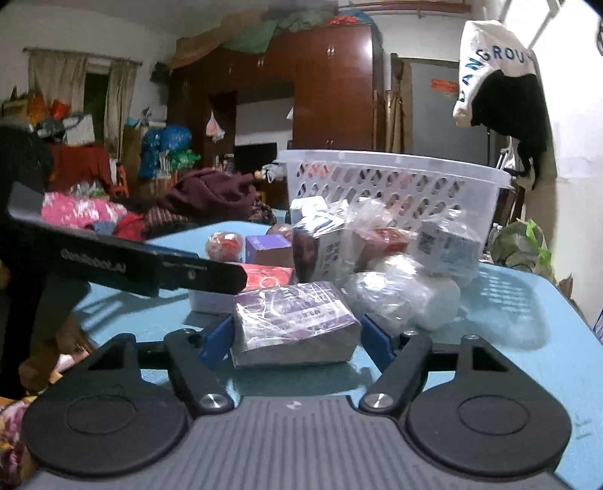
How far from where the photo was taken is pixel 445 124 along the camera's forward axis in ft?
7.408

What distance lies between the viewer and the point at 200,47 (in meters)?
2.792

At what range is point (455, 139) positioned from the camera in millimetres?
2256

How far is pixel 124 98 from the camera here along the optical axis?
114.14 inches

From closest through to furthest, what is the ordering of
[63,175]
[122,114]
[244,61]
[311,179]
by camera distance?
1. [311,179]
2. [63,175]
3. [244,61]
4. [122,114]

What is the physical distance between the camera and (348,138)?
2.385 meters

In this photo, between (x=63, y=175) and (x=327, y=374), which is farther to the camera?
(x=63, y=175)

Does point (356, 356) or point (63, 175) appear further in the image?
point (63, 175)

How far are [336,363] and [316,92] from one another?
2.742m

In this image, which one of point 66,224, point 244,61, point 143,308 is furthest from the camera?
point 244,61

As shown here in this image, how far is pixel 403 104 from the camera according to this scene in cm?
248.0

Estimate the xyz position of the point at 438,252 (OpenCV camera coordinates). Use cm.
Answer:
(9.7, 0.1, 17.8)

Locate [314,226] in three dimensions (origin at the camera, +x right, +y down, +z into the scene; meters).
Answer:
(0.011, -0.019, 0.214)

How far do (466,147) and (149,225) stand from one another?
2687 millimetres

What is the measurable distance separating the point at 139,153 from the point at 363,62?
2876 millimetres

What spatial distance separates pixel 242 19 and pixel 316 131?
6.145 ft

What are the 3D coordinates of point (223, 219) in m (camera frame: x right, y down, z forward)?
(-0.294, -0.121, 1.062)

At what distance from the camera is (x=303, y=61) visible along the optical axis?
2344 millimetres

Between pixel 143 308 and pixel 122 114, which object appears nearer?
pixel 143 308

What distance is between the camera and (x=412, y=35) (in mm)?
2258

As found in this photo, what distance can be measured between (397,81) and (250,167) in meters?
1.950

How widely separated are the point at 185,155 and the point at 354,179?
3227 mm

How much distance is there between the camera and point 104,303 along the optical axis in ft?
0.671
